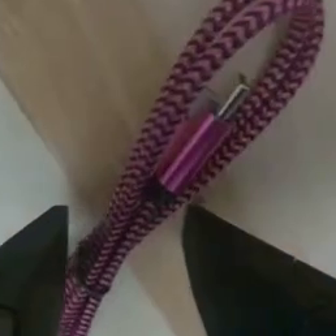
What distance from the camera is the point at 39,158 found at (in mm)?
102

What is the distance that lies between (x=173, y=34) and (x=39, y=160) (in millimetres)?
45

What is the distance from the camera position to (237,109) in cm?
9.3

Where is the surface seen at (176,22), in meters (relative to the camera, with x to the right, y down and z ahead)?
(0.002, -0.030, 0.087)

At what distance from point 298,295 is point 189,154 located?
1.48 inches

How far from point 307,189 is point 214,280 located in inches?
1.32

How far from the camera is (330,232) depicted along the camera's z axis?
4.41 inches

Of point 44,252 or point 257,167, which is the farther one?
point 257,167

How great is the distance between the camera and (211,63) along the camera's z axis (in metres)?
0.085

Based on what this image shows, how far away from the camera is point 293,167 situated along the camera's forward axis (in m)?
0.103

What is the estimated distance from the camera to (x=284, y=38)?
3.44 inches

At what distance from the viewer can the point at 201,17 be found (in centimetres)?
8.7

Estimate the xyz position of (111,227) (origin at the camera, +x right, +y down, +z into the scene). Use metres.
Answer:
(-0.014, 0.015, 0.104)

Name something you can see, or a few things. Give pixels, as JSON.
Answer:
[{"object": "purple braided cable", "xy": [194, 151]}]

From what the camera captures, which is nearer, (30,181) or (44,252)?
(44,252)

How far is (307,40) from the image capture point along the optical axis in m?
0.088

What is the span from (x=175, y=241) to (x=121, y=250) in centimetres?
1.5

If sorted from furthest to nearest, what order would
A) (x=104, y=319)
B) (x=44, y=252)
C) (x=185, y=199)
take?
1. (x=104, y=319)
2. (x=185, y=199)
3. (x=44, y=252)
